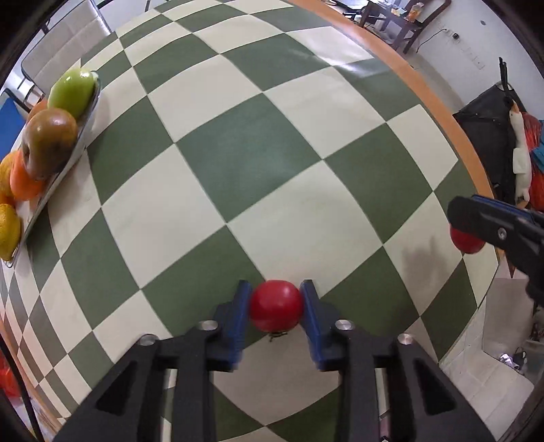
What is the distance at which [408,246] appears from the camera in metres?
0.136

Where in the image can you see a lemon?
(9, 231)

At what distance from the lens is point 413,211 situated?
139mm

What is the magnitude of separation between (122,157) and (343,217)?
0.174m

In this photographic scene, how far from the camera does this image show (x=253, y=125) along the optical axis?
0.442ft

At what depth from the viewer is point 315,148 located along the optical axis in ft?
0.448

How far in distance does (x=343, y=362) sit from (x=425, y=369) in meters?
0.034

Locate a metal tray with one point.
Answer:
[90, 112]

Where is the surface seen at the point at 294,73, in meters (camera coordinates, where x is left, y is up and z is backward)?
(-0.018, 0.136, -0.141)

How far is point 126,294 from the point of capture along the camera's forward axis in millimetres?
120

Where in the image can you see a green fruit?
(71,92)

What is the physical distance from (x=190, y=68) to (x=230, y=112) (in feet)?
0.244

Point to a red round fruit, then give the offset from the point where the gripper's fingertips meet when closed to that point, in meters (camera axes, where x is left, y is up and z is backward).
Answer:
[276,308], offset (-0.002, -0.005, 0.025)

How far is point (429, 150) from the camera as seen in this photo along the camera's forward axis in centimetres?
14.6

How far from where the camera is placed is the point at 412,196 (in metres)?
0.140

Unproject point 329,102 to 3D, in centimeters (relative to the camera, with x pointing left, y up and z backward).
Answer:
(-4.6, 10.5, -14.1)

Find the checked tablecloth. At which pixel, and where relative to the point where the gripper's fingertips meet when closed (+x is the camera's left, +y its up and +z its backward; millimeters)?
(252,153), offset (14, 88, -3)

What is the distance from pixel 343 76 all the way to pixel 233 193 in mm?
150

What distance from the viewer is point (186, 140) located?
0.131 metres

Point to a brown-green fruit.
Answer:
(51,139)
